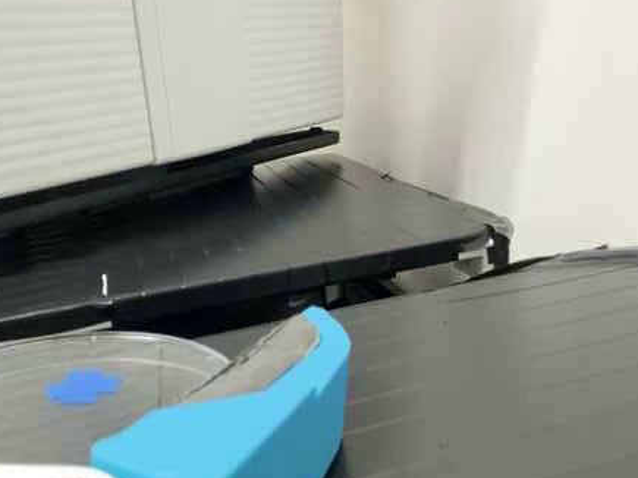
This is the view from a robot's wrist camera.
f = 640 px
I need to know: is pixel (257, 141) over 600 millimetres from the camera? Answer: no
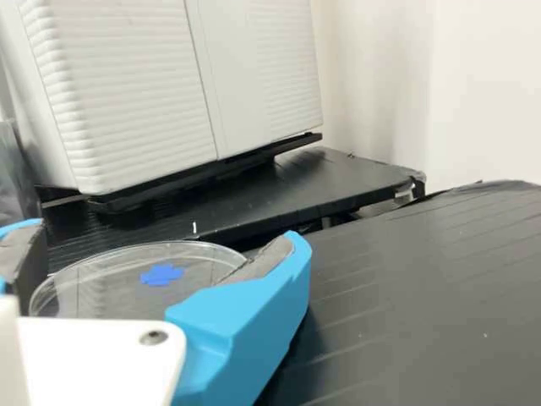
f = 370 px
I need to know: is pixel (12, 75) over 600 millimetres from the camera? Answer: no
